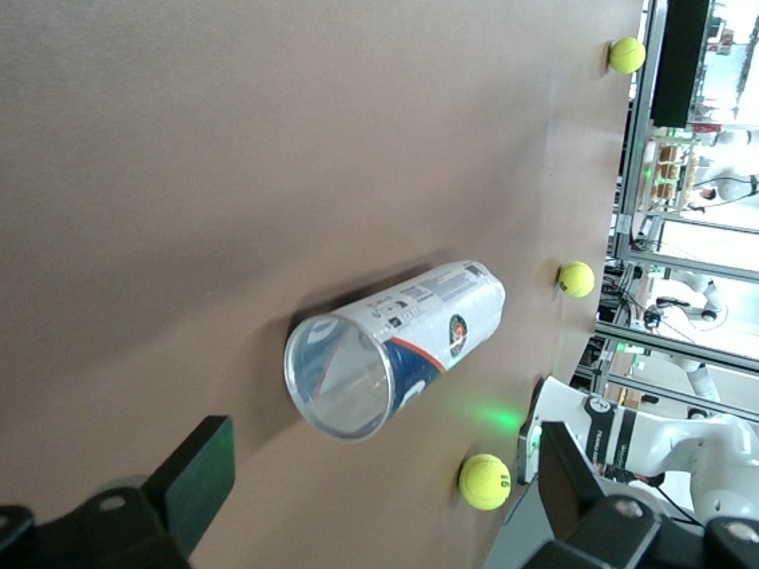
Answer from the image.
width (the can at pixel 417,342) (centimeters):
7
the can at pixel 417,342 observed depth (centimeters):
32
